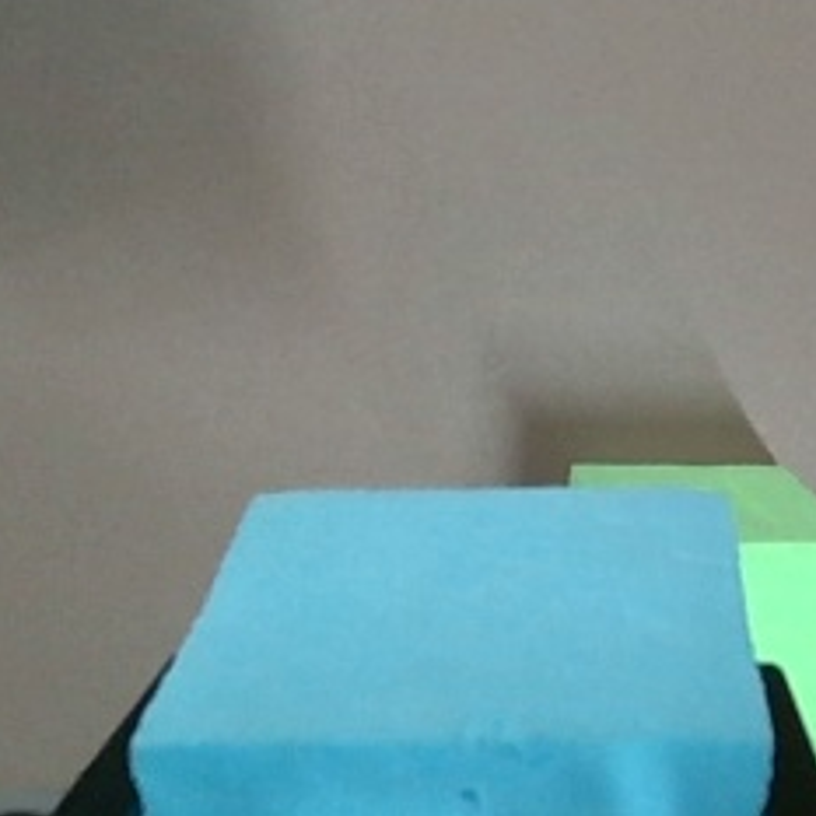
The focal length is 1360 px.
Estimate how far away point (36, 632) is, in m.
0.341
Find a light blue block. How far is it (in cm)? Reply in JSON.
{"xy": [453, 751], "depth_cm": 12.0}
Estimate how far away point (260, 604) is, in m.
0.141
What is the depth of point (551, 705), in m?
0.125
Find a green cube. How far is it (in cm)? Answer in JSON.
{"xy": [803, 555], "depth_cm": 31.6}
